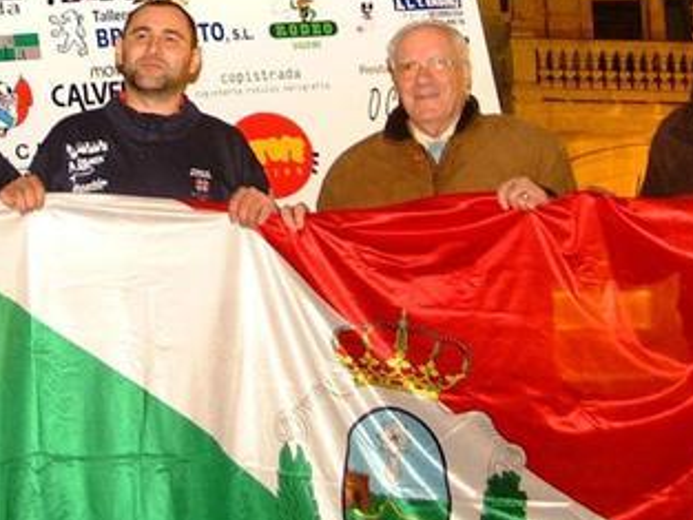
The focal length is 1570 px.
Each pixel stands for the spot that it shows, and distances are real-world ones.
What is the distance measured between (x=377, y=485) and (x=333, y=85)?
345 centimetres

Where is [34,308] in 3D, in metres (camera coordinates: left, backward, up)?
(0.83, -4.18, -0.13)

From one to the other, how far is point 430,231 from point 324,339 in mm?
430

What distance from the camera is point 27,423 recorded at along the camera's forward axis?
410 centimetres

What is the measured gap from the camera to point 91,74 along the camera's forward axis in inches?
279

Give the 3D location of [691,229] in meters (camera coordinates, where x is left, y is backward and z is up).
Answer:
(-0.95, -4.30, 0.08)

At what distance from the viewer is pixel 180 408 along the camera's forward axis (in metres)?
4.14

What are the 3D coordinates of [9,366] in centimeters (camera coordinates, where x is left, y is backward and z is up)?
(89, -414, -28)

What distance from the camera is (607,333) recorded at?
166 inches

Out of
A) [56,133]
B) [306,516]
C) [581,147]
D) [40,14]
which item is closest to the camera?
[306,516]

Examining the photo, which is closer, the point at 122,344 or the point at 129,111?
the point at 122,344

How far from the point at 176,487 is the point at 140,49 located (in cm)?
146

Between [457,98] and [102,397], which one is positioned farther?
[457,98]

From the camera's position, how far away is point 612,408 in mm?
4141

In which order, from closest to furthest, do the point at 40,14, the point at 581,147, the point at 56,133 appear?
the point at 56,133 → the point at 40,14 → the point at 581,147

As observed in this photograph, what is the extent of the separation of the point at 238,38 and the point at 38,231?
3.16 meters

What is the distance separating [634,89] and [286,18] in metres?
12.2

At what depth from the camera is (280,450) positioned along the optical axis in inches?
162

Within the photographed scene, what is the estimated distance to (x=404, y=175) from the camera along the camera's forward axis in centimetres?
504

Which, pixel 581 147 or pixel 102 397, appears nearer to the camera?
pixel 102 397

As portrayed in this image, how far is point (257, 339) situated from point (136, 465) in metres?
0.47

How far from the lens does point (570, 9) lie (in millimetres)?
19166

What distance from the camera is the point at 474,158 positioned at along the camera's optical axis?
4.96 m
